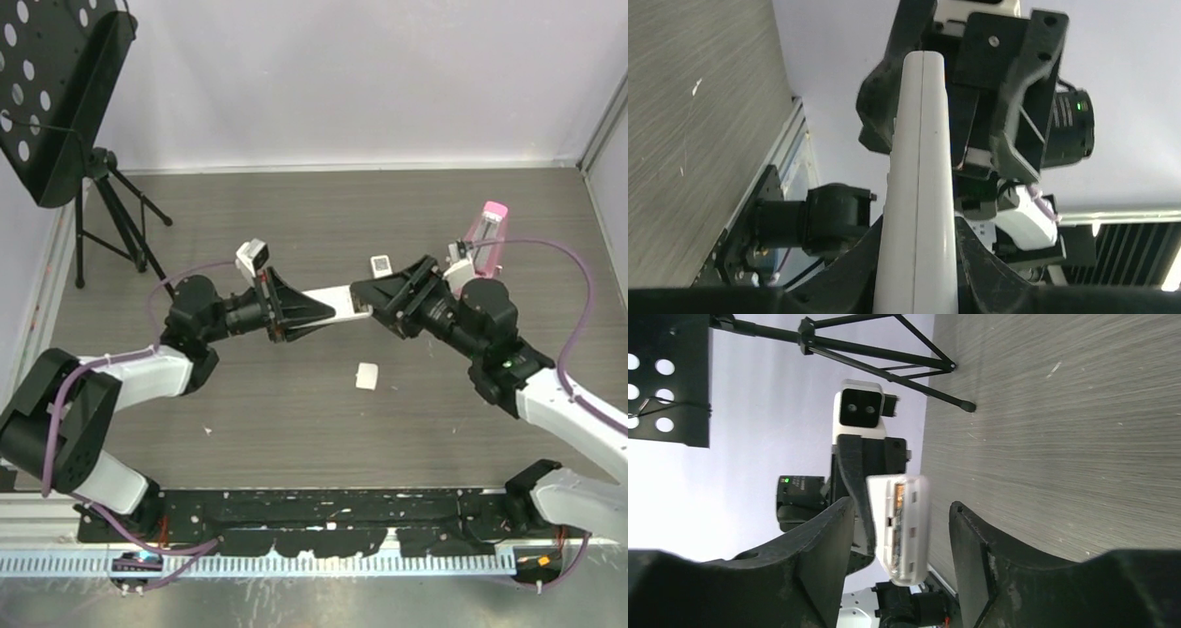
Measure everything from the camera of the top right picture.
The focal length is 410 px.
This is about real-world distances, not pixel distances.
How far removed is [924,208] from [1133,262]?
161.31 inches

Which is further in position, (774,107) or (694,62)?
(774,107)

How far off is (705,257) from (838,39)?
43.0 cm

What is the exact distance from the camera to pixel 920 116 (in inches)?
4.79

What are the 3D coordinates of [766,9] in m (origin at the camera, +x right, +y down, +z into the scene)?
(-0.206, -0.220, 0.620)

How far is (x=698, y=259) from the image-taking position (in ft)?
1.340

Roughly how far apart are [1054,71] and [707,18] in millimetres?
384

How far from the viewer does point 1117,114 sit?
788mm

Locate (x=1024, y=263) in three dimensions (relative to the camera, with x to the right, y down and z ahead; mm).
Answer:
(170, 151, 557)

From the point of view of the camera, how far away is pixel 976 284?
0.263ft

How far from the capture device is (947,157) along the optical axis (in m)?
0.110

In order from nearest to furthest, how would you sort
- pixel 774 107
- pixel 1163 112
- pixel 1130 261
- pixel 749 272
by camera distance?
1. pixel 749 272
2. pixel 774 107
3. pixel 1163 112
4. pixel 1130 261

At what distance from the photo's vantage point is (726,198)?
470 mm

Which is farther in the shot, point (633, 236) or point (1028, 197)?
point (1028, 197)

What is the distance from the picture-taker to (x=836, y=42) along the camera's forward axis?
0.713 metres

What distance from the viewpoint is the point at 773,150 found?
0.630 metres

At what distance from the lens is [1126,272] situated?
11.764ft

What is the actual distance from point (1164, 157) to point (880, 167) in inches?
24.22

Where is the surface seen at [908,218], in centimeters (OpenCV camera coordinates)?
(0.1, 1.4, 8.9)

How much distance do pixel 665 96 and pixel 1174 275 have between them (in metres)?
3.568

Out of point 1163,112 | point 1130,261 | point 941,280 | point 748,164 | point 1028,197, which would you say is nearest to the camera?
point 941,280

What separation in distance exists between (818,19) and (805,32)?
0.033 meters

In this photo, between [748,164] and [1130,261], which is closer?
[748,164]
